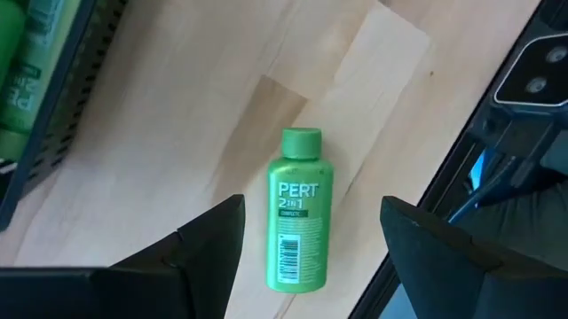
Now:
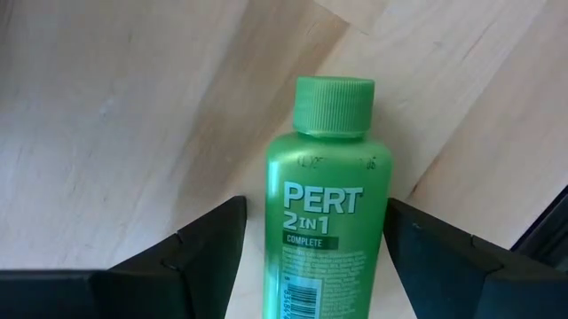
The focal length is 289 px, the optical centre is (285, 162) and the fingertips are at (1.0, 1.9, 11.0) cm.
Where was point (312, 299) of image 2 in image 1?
[295, 247]
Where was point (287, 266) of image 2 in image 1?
[281, 229]
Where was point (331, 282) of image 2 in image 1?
[305, 236]
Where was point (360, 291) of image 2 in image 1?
[322, 241]
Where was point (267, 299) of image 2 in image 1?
[269, 250]
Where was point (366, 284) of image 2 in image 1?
[325, 237]
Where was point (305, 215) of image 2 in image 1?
[290, 199]
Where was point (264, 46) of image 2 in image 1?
[264, 112]
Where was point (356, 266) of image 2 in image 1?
[318, 226]
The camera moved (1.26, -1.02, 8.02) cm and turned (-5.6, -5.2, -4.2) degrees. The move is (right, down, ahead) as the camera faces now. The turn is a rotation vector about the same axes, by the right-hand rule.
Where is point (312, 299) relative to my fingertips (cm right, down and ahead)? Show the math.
In image 1: (295, 247)
Lens distortion: small
Without the rotation = (295, 247) rotated by (5.6, 5.2, 4.2) degrees = (316, 219)
Disparity in y = 219 - 299 = -80 px
Pixels from centre = 219 - 162 = 57 px
Depth = (focal length × move down - pixels from centre × move ahead) / disparity = (289 × (-1.02) - 57 × 8.02) / (-80) = (-294.78 - 457.14) / (-80) = -751.92 / (-80) = 9.4 cm
Right of the camera = (x - centre x) × depth / focal length = (312 - 285) × 9.4 / 289 = 0.9 cm
Down from the camera = (y - centre y) × depth / focal length = (299 - 162) × 9.4 / 289 = 4.5 cm
Offset = (right, down, depth) - fingertips = (0.9, 4.5, 9.4) - (1.0, 1.9, 11.0) = (-0.1, 2.6, -1.6) cm
Would the fingertips close on that exact spot? no
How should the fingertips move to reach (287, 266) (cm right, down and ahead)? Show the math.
In image 1: (281, 229)
Lens distortion: small
Without the rotation = (281, 229) rotated by (5.6, 5.2, 4.2) degrees = (303, 200)
Disparity in y = 200 - 266 = -66 px
Pixels from centre = 200 - 162 = 38 px
Depth = (focal length × move down - pixels from centre × move ahead) / disparity = (289 × (-1.02) - 38 × 8.02) / (-66) = (-294.78 - 304.76) / (-66) = -599.54 / (-66) = 9.1 cm
Right of the camera = (x - centre x) × depth / focal length = (287 - 285) × 9.1 / 289 = 0.1 cm
Down from the camera = (y - centre y) × depth / focal length = (266 - 162) × 9.1 / 289 = 3.3 cm
Offset = (right, down, depth) - fingertips = (0.1, 3.3, 9.1) - (1.0, 1.9, 11.0) = (-0.9, 1.4, -1.9) cm
Would the fingertips close on that exact spot? yes
